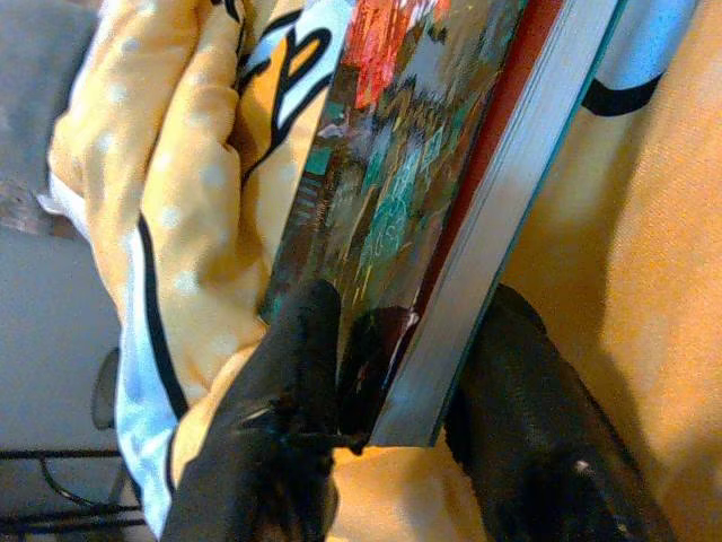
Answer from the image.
- What's the 3D distance pixel (282,337) to pixel (692,43)? Measure in mm.
- It's about 92mm.
- Measure how far pixel (428,259) and pixel (133,463) are from each other. Measure in mm.
- 188mm or so.
- Say the depth of pixel (428,259). Measure in mm.
- 75mm or so.
- From the camera's point of view, is pixel (234,264) more than 280mm away?
- No.
